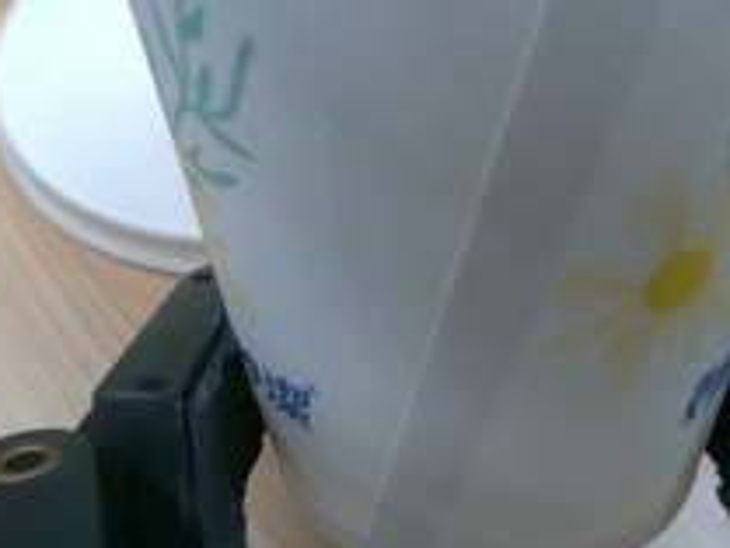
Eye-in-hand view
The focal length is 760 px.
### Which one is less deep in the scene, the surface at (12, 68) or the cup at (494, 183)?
The cup at (494, 183) is closer to the camera.

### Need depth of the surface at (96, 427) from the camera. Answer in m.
Estimated at 0.07 meters.

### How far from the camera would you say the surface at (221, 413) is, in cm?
It's roughly 8 centimeters from the lens.

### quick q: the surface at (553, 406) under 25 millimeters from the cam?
no

